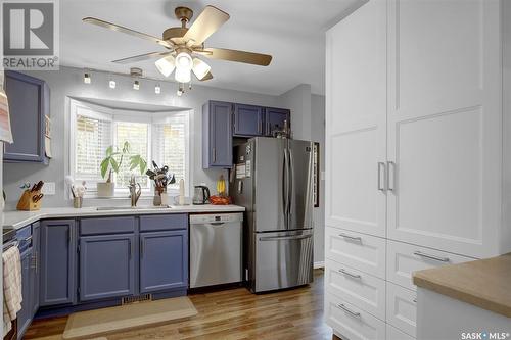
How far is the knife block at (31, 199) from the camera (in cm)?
282.4
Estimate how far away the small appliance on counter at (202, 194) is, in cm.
376.4
